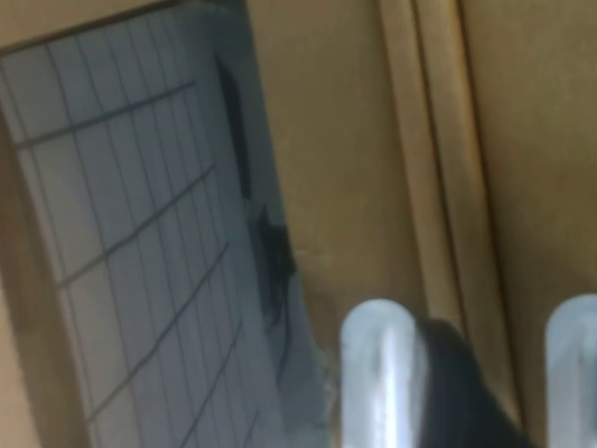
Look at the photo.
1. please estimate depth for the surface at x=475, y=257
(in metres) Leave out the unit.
0.129
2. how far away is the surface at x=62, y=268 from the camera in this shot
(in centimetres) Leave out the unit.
16.2
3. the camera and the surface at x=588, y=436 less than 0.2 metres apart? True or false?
True.
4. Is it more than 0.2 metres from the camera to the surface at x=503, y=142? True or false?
False.
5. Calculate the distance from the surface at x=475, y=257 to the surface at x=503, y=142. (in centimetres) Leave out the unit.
2.2
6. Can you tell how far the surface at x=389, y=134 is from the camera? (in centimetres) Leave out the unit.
12.6
